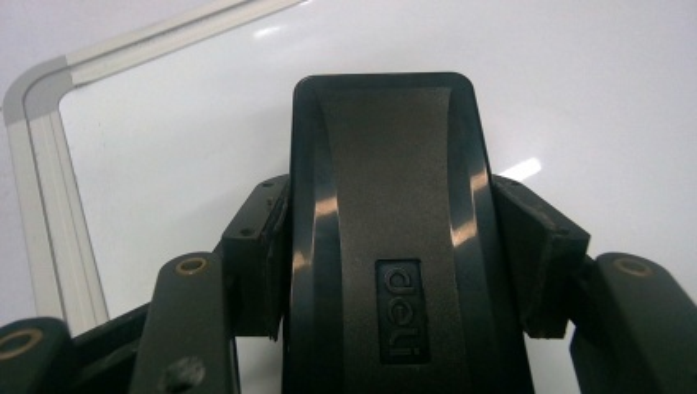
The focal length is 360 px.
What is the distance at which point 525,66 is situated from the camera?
14.1 centimetres

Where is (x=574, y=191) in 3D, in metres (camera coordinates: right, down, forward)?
(0.076, -0.002, 0.119)

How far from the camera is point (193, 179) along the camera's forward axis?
4.84 inches

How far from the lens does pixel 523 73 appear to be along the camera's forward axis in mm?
140

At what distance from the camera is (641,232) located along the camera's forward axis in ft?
0.371

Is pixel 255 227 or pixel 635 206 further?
pixel 635 206

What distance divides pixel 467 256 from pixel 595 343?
0.090 feet

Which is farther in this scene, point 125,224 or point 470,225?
point 125,224

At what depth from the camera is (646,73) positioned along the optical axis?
0.457 feet

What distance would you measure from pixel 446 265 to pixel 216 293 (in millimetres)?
48

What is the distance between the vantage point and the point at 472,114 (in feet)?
0.312

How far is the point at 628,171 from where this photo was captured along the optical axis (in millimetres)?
122

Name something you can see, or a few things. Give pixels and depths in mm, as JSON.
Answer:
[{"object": "black eraser", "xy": [398, 238], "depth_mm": 81}]

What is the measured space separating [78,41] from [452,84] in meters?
0.168

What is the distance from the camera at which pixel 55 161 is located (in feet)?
0.405

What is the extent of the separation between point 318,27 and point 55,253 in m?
0.126

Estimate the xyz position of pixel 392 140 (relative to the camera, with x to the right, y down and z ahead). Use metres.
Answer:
(0.011, -0.015, 0.092)
